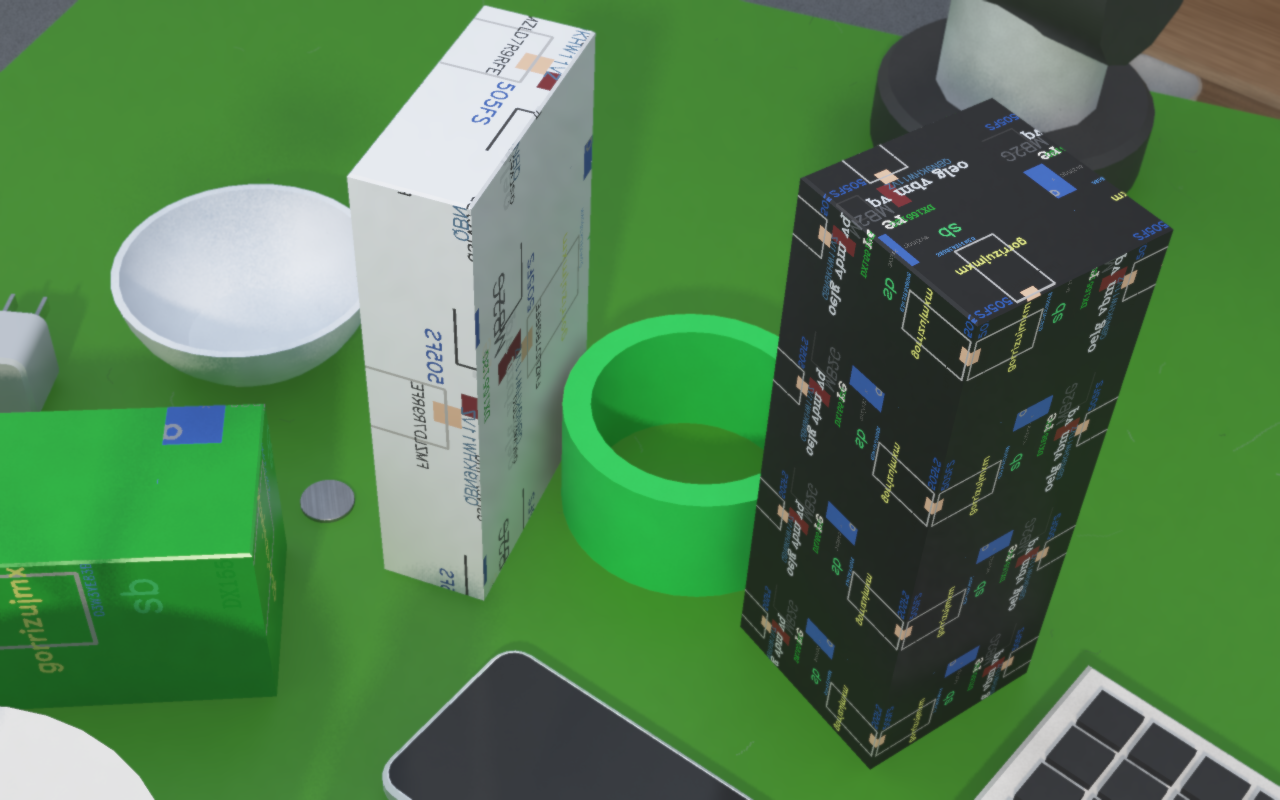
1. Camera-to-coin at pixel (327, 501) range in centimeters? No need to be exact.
64
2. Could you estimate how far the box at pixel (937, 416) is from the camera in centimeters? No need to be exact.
46
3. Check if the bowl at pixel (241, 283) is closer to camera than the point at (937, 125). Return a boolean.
False
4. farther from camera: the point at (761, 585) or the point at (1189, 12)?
point at (1189, 12)
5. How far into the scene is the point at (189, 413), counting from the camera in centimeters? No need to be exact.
57
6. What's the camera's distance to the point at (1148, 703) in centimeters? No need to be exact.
58
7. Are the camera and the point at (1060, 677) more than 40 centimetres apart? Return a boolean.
True
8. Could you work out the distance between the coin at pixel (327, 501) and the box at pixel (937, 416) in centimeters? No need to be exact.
27
